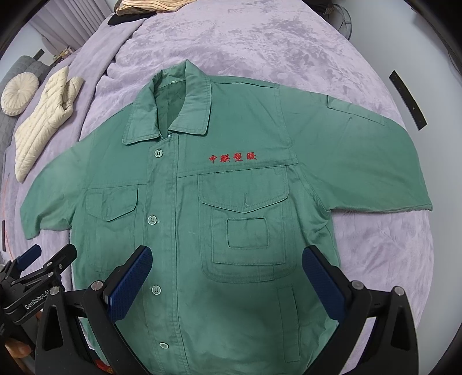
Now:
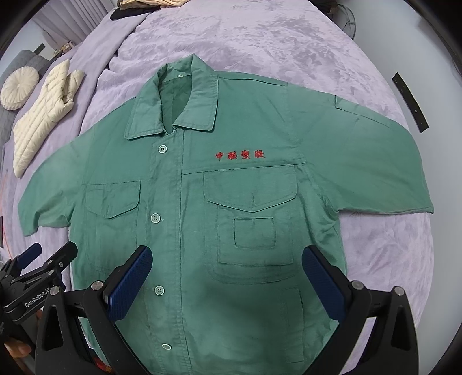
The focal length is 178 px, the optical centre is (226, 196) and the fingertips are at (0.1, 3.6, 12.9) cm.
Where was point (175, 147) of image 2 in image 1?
[171, 151]
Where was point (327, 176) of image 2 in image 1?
[320, 176]
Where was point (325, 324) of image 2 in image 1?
[320, 323]
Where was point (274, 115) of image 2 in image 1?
[266, 117]
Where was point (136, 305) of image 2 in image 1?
[135, 304]
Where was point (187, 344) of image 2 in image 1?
[184, 342]
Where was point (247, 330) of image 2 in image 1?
[243, 329]
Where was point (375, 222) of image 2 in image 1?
[370, 220]
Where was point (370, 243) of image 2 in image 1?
[366, 242]
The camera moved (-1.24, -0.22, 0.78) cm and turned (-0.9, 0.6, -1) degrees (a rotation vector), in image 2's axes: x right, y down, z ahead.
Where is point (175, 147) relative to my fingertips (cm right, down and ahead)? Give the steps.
Same point in image 1: (171, 151)
Lens distortion: small
Corrected for the turn = (171, 151) rotated by (0.9, -0.6, 1) degrees = (170, 147)
Parallax in x = 170 - 175 = -5 px, too small to triangulate
Estimated depth ~ 27.9 cm
Right of the camera ~ -8.4 cm
Down from the camera ~ -8.2 cm
From the fingertips = (right, down, depth) - fingertips = (-8.4, -8.2, 27.9) - (0.1, 3.6, 12.9) = (-8.5, -11.8, 15.0) cm
Between the fingers? no
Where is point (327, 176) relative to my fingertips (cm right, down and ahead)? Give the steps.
Same point in image 1: (320, 176)
Lens distortion: too large to triangulate
Estimated depth ~ 23.4 cm
Right of the camera ~ 15.2 cm
Down from the camera ~ -3.0 cm
From the fingertips = (right, down, depth) - fingertips = (15.2, -3.0, 23.4) - (0.1, 3.6, 12.9) = (15.1, -6.6, 10.5) cm
Between the fingers? no
